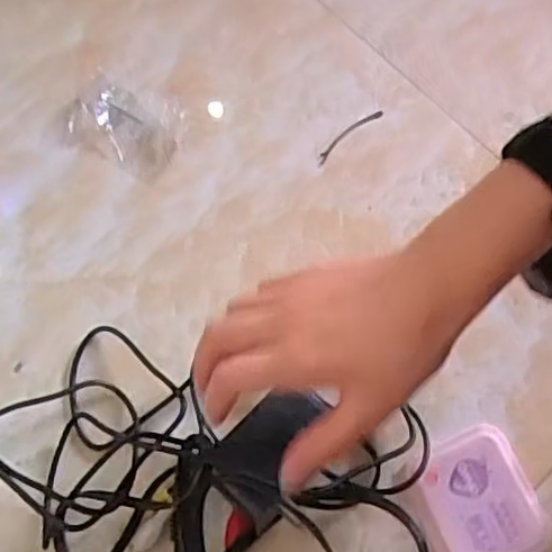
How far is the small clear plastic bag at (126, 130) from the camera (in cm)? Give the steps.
Endpoints: (68, 103), (174, 153)
True span ≈ 8.2 cm
Span in pixels = √((174 − 68)² + (153 − 103)²) = 117 px
Focal length ≈ 700 px
Distance = focal length × true span / span in pixels = 700 × 8.2 / 117 = 49.1 cm
